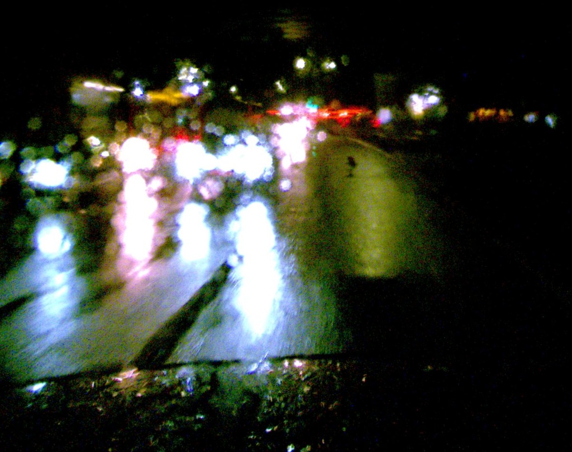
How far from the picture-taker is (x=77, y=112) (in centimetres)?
1993

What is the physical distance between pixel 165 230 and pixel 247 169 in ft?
10.2

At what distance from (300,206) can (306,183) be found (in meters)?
3.37

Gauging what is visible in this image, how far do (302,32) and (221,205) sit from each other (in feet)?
29.6

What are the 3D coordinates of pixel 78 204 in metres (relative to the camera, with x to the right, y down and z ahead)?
(-4.50, -0.55, 11.12)

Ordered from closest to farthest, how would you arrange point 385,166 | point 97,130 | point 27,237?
1. point 27,237
2. point 385,166
3. point 97,130

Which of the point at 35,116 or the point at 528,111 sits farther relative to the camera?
the point at 528,111

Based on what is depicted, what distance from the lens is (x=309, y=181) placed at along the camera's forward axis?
13.0 metres

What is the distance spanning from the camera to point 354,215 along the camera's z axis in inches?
324

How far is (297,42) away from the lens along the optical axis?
18414 mm

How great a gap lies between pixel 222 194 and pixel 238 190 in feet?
1.18

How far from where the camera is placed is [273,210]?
354 inches

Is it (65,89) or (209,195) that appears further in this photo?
(65,89)

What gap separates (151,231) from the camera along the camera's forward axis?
823 cm

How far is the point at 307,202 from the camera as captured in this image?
9.79 m

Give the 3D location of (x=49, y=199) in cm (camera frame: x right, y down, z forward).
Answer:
(-458, -61, 997)

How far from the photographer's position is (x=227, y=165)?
10696 millimetres

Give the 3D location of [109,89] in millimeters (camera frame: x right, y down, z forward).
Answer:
(-8140, -6352, 21983)

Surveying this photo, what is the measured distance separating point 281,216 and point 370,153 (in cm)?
1445

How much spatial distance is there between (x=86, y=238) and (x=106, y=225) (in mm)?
837

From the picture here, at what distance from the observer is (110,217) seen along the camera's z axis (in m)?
9.50

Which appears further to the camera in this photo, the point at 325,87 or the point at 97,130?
the point at 325,87

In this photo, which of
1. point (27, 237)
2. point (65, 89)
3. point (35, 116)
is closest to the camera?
point (27, 237)
